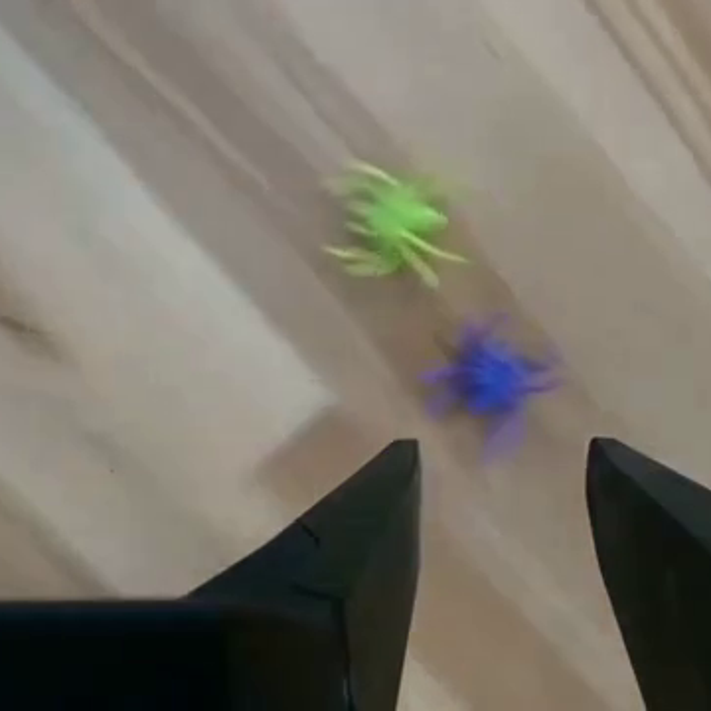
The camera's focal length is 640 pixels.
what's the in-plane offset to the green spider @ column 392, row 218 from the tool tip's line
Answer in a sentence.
The lateral and vertical move bringing the gripper in line with the green spider @ column 392, row 218 is 2.4 cm to the left and 3.3 cm up.
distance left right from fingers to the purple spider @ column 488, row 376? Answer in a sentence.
Compared with the fingertips, the purple spider @ column 488, row 376 sits off to the side by 0.1 cm to the left.
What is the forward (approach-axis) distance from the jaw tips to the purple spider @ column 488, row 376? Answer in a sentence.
The forward offset of the purple spider @ column 488, row 376 from the gripper's fingertips along the tool axis is 5.1 cm.
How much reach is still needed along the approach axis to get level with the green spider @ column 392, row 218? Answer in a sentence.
Depth-wise, along the approach, the green spider @ column 392, row 218 lies in front of the fingers by 5.9 cm.
